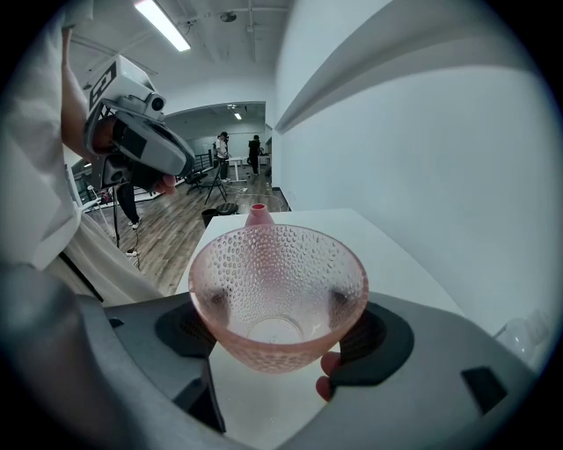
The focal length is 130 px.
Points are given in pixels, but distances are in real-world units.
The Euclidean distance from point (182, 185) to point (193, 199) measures 2.17 m.
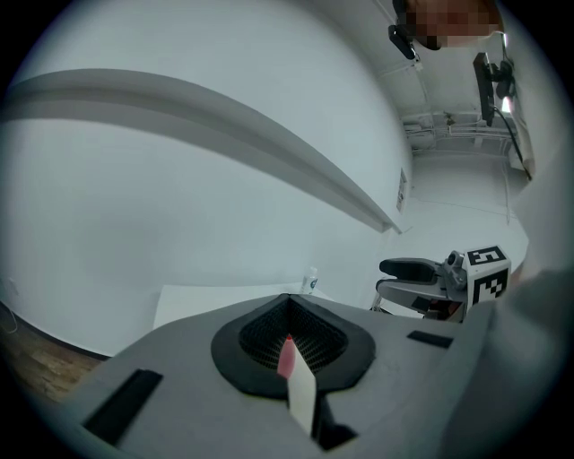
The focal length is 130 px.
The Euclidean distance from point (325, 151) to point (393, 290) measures 0.66 m.
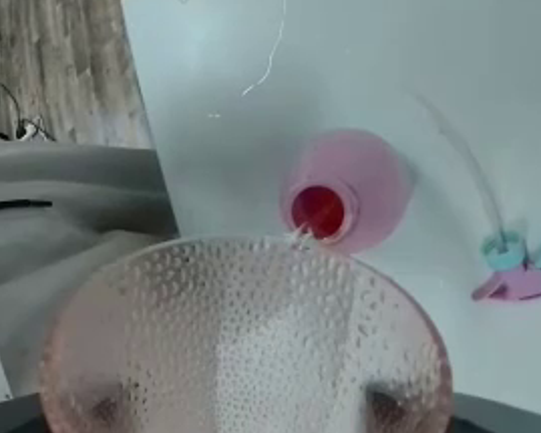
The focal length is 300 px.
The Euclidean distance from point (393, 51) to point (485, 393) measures 0.31 m.
